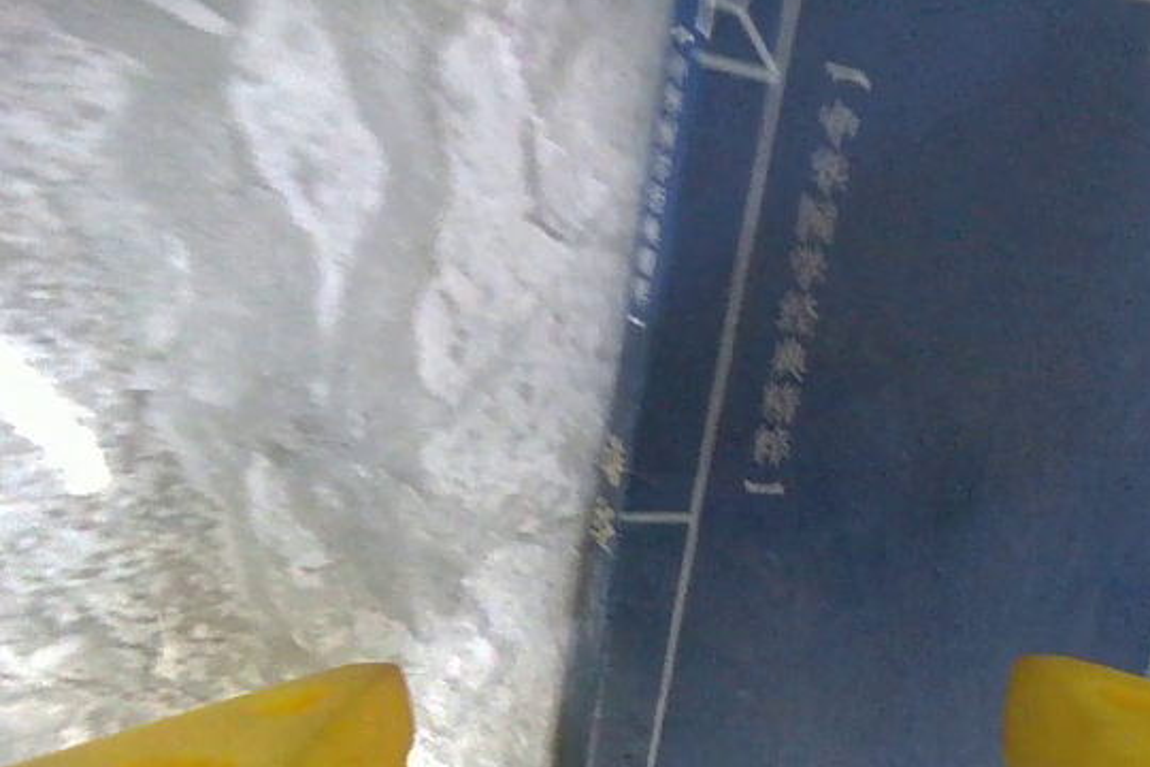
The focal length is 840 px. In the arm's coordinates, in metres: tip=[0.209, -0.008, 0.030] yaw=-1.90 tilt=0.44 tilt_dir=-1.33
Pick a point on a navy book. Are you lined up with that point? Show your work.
Navy book: pixel (991, 369)
Where the gripper would land: (661, 655)
Error right in the image ≈ 0.045 m
Error up in the image ≈ 0.033 m
Image right, in the arm's axes = (cos(yaw), sin(yaw)) = (cos(-1.90), sin(-1.90)) = (-0.323, -0.946)
Image up, in the arm's axes = (-sin(yaw), cos(yaw)) = (0.946, -0.323)
Move = error right · image right + error up · image up = 0.045 · (-0.323, -0.946) + 0.033 · (0.946, -0.323) = (0.017, -0.053) m
New position = tip + move = (0.209, -0.008) + (0.017, -0.053) = (0.226, -0.061) m
Distance to move = √(0.017² + (-0.053)²) = 0.056 m
Lined up (within 0.02 m)? 0.056 ≥ 0.02, so no
